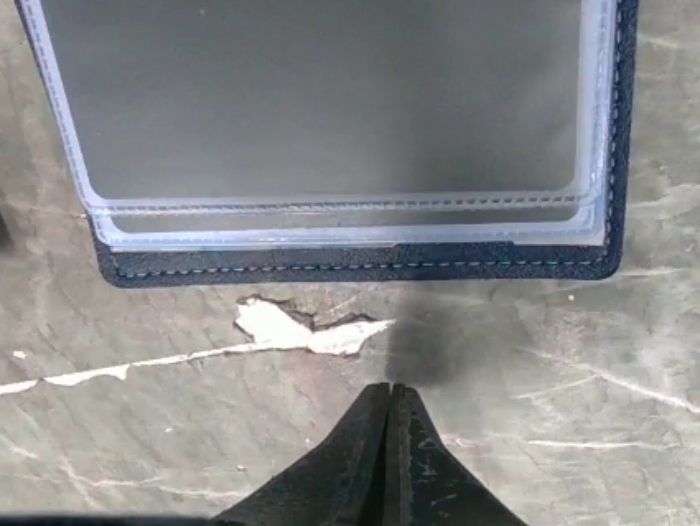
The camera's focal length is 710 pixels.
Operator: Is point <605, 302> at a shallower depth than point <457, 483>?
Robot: Nope.
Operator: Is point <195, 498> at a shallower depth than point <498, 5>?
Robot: Nope.
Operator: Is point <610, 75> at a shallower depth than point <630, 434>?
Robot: Yep.
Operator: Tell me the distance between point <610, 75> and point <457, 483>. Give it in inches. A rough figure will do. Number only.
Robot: 3
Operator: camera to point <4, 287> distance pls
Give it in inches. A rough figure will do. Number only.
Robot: 7
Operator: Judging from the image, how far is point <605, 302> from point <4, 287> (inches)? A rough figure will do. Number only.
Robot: 5
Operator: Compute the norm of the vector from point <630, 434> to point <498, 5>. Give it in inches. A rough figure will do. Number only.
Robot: 4
